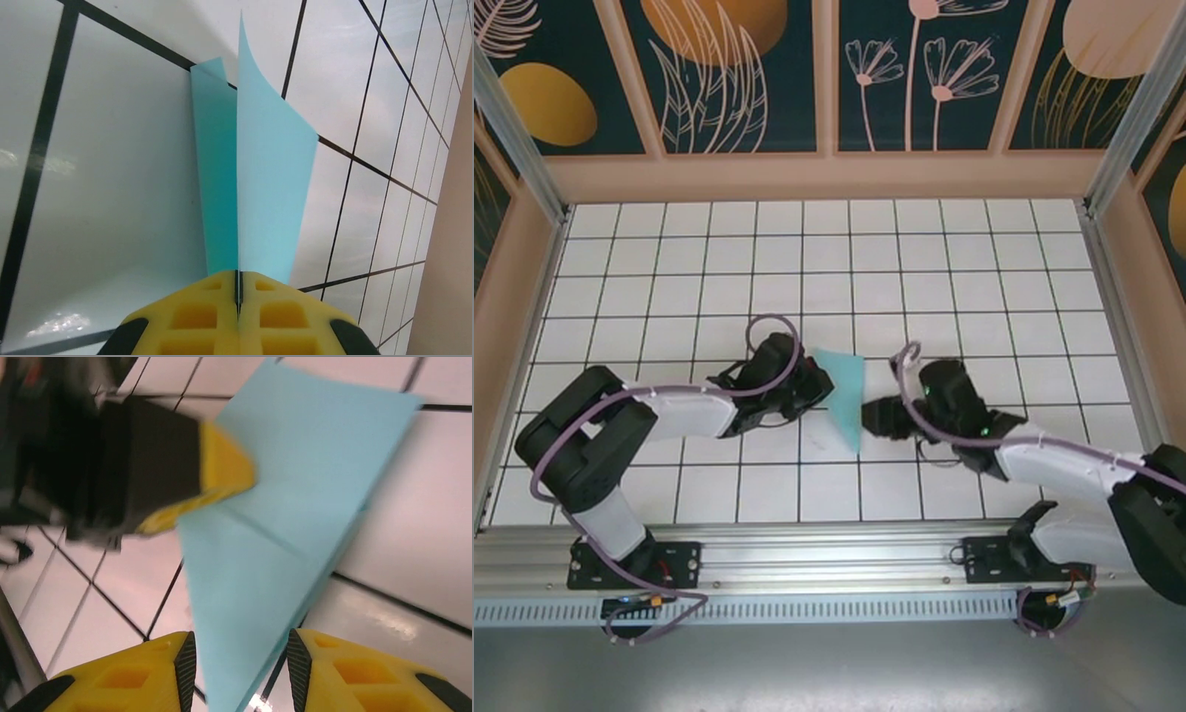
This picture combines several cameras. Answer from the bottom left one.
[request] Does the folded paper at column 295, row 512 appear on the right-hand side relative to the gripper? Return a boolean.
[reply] True
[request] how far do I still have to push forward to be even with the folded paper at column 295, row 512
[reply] 7.4 cm.
